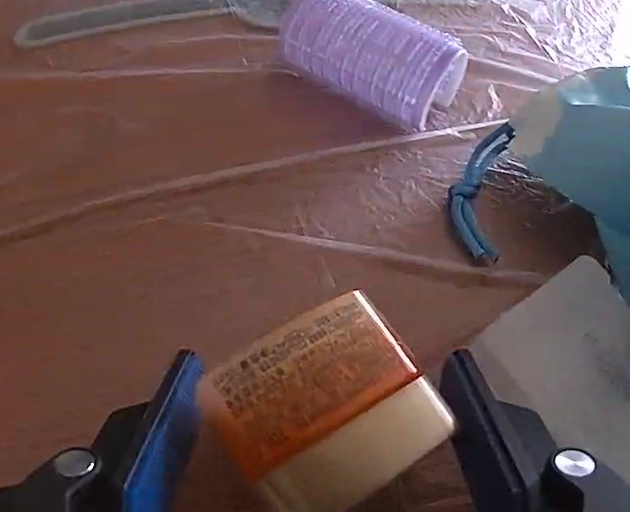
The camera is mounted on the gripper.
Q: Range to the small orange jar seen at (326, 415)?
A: 0.083 meters
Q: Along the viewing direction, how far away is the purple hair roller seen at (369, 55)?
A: 0.184 meters
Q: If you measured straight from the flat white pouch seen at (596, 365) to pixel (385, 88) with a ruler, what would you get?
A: 0.125 meters
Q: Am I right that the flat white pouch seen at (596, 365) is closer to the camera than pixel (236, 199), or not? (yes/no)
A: Yes
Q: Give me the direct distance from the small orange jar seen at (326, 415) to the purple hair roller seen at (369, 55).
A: 0.145 meters
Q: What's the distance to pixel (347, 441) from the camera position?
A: 0.081 meters
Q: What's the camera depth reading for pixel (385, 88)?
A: 0.187 meters
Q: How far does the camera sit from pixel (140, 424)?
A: 0.084 meters
